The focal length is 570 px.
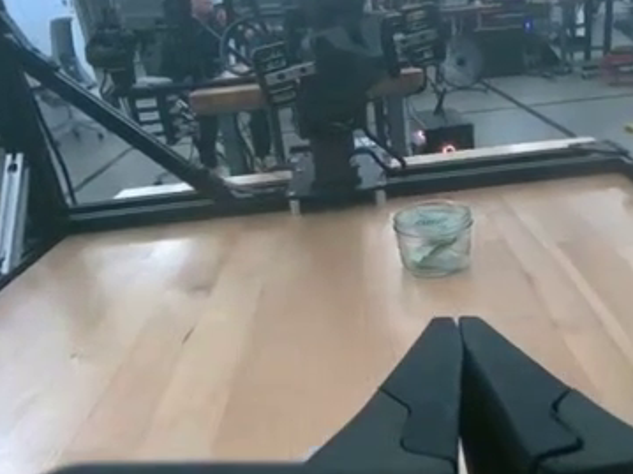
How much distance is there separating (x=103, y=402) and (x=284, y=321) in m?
0.142

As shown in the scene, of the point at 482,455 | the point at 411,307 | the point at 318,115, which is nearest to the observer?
the point at 482,455

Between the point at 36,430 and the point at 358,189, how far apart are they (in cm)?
43.6

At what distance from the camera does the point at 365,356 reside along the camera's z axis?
41.0 cm

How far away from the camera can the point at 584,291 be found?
439mm

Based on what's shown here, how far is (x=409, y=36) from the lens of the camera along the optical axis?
55.0cm

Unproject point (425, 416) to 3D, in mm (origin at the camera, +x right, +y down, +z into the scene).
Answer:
(12, 20, 62)

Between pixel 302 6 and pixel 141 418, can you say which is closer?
pixel 141 418

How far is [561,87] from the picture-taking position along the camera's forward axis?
4.779m

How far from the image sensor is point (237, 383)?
409 millimetres

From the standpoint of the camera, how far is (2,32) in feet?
2.283

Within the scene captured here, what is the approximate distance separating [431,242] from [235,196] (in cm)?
32.4

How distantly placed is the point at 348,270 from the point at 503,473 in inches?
18.80

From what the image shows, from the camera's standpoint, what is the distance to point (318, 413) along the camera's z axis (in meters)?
0.361

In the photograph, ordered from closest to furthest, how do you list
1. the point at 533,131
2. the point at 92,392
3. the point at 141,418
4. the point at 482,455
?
the point at 482,455 < the point at 141,418 < the point at 92,392 < the point at 533,131

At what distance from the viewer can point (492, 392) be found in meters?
0.073

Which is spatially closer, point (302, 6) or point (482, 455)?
point (482, 455)

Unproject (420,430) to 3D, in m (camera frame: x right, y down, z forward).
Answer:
(0.011, 0.021, 0.059)

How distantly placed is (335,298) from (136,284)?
0.704ft

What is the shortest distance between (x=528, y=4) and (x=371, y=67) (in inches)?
191.77

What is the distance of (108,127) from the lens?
2.388ft

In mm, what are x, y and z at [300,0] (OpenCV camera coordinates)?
(-13, -221, 550)

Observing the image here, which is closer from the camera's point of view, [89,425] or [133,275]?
[89,425]
